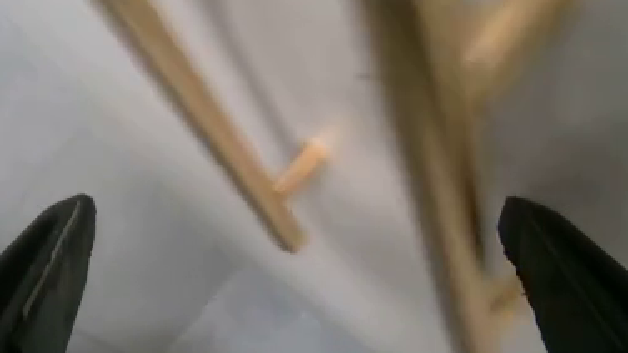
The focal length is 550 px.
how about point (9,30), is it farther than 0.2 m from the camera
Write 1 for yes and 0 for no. 1
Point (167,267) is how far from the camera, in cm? 76.3
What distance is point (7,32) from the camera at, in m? 0.500
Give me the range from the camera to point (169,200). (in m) 0.717
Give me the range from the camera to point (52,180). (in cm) 59.5
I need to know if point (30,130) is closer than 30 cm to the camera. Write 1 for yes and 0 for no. 0
